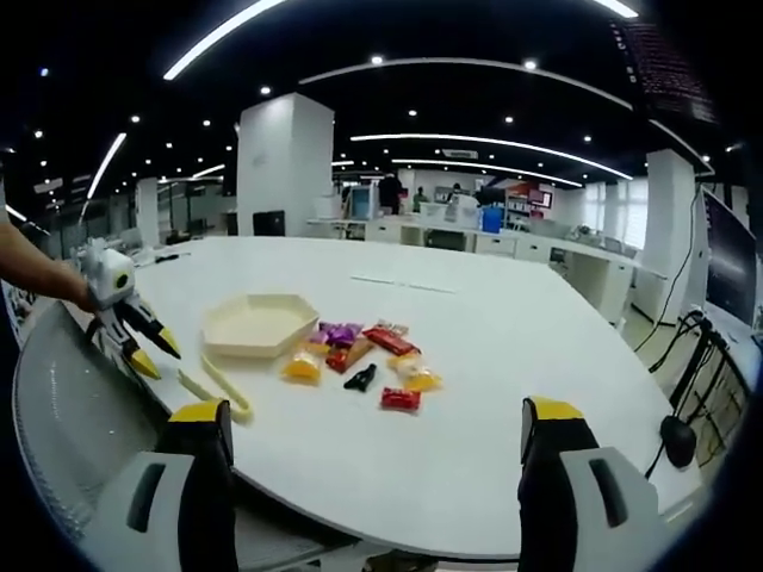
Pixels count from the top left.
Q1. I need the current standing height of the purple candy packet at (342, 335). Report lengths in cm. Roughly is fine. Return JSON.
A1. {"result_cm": 2}

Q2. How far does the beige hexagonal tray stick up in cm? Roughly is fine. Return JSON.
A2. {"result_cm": 3}

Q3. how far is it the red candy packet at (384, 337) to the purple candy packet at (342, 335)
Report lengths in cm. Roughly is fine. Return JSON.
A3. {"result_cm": 6}

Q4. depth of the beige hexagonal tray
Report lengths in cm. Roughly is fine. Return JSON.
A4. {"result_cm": 42}

